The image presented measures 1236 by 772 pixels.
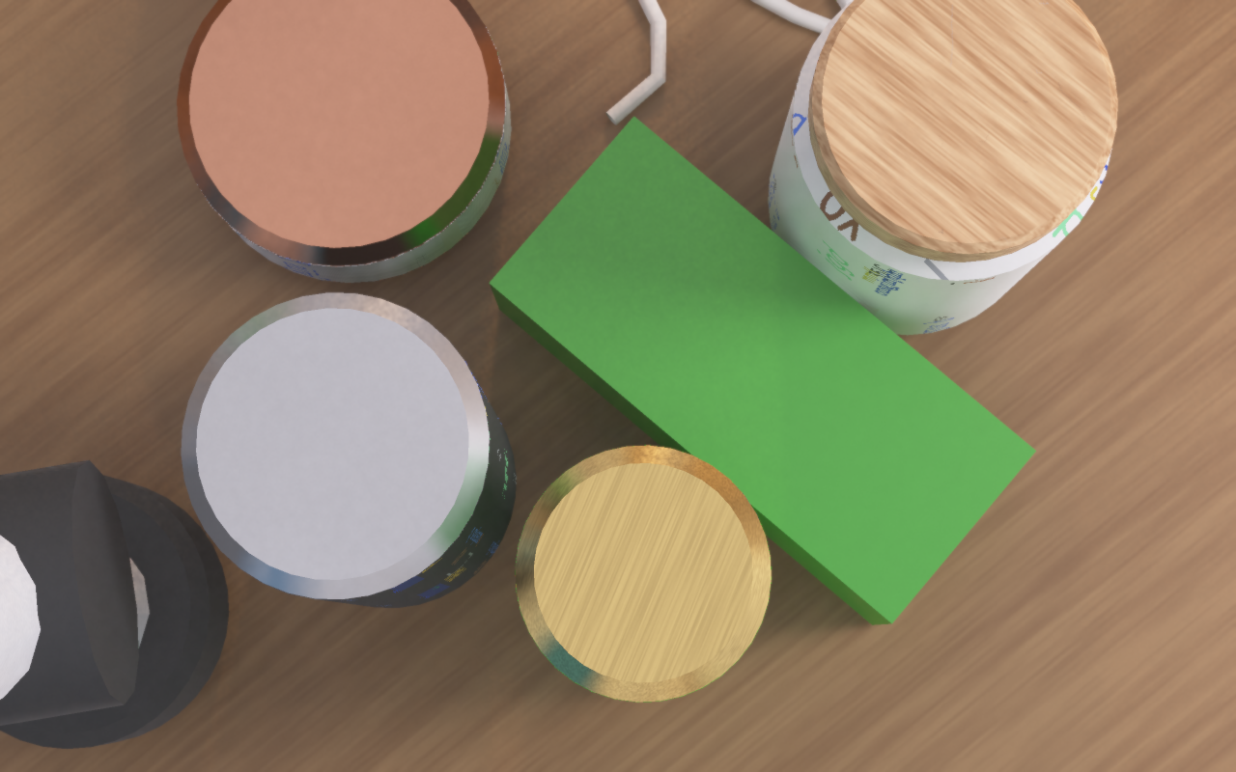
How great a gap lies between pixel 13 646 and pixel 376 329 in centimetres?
10.1

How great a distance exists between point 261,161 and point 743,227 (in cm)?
12.4

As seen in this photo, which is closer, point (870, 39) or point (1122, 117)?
point (870, 39)

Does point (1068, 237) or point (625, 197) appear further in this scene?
point (1068, 237)

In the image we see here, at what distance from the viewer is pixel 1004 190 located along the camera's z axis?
0.48m

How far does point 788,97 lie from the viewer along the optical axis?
600 millimetres

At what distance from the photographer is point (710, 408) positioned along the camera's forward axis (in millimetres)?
546

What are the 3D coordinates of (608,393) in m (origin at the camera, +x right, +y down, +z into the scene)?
(-0.002, 0.002, 0.567)

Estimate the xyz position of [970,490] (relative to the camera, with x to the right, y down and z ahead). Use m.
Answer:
(0.087, 0.026, 0.543)

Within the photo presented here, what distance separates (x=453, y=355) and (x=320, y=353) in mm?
28

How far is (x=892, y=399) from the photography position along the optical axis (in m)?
0.55

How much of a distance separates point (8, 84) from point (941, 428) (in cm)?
27.0

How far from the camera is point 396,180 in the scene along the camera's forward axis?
1.844 feet

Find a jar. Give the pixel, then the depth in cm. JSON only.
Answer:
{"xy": [942, 151], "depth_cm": 48.1}

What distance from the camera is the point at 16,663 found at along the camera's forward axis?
1.427 feet

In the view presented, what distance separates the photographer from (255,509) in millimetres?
466

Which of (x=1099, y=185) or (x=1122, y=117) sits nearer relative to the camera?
(x=1099, y=185)

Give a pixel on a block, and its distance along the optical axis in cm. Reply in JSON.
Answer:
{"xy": [759, 372], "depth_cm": 54.7}

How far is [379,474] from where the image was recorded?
0.47 meters
